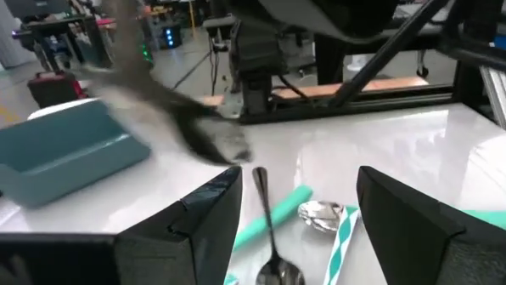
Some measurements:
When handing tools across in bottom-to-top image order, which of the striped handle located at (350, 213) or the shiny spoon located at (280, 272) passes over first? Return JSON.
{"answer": "the shiny spoon"}
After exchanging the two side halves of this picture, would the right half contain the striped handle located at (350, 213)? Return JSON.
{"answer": "no"}
